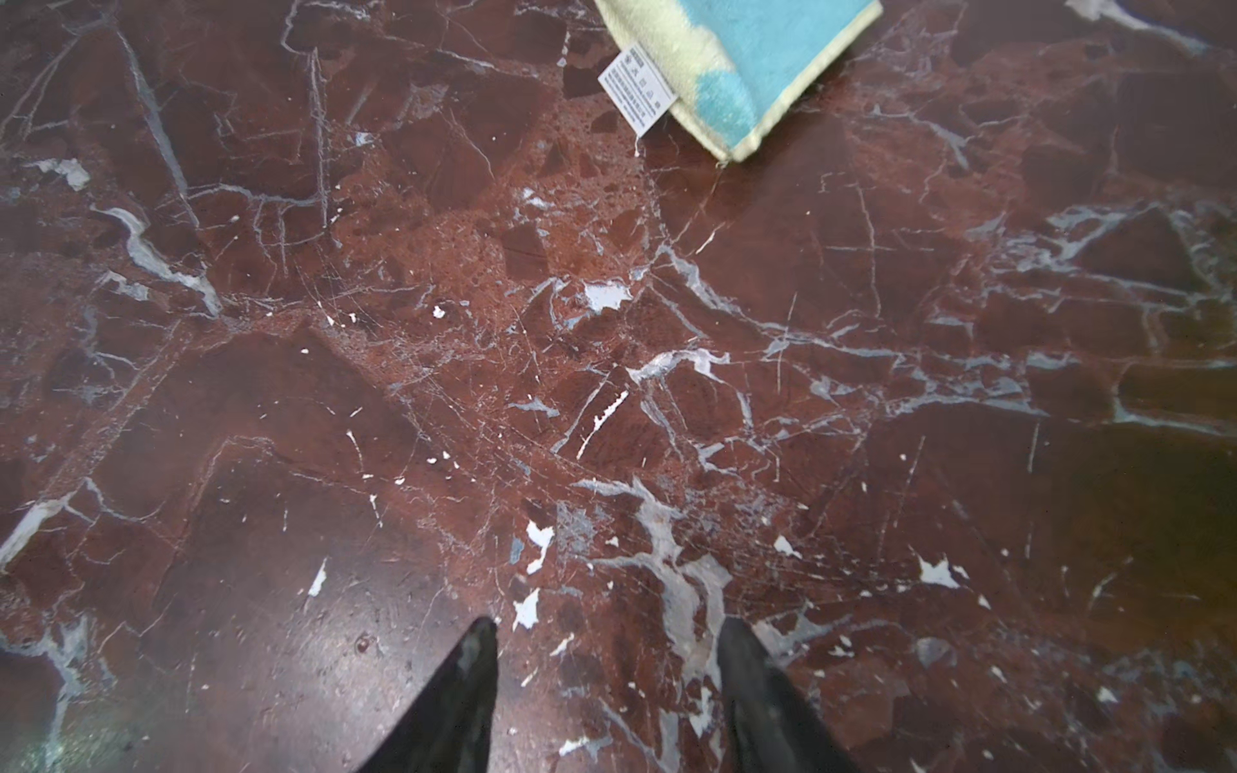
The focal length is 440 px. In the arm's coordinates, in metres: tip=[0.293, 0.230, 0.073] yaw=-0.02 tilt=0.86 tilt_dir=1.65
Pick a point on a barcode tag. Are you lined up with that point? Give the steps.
Barcode tag: at (642, 95)
Going straight down, the gripper lands at: (617, 616)
Gap right in the image ~ 0.017 m
Gap up in the image ~ 0.211 m
Image right, in the arm's axes = (cos(yaw), sin(yaw)) = (cos(-0.02), sin(-0.02)) = (1.000, -0.020)
Image up, in the arm's axes = (-sin(yaw), cos(yaw)) = (0.020, 1.000)
Move = gap right * image right + gap up * image up = 0.017 * (1.000, -0.020) + 0.211 * (0.020, 1.000) = (0.021, 0.211) m
New position = tip + move = (0.293, 0.230) + (0.021, 0.211) = (0.314, 0.441) m
Length of the move = sqrt(0.021**2 + 0.211**2) = 0.212 m
Lined up (within 0.02 m)? 0.212 >= 0.02, so no
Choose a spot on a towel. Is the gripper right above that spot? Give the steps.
Towel: at (741, 55)
Going straight down, the gripper lands at: (617, 616)
Gap right in the image ~ 0.065 m
Gap up in the image ~ 0.224 m
Image right, in the arm's axes = (cos(yaw), sin(yaw)) = (cos(-0.02), sin(-0.02)) = (1.000, -0.020)
Image up, in the arm's axes = (-sin(yaw), cos(yaw)) = (0.020, 1.000)
Move = gap right * image right + gap up * image up = 0.065 * (1.000, -0.020) + 0.224 * (0.020, 1.000) = (0.069, 0.223) m
New position = tip + move = (0.293, 0.230) + (0.069, 0.223) = (0.362, 0.453) m
Length of the move = sqrt(0.069**2 + 0.223**2) = 0.233 m
Lined up (within 0.02 m)? 0.233 >= 0.02, so no
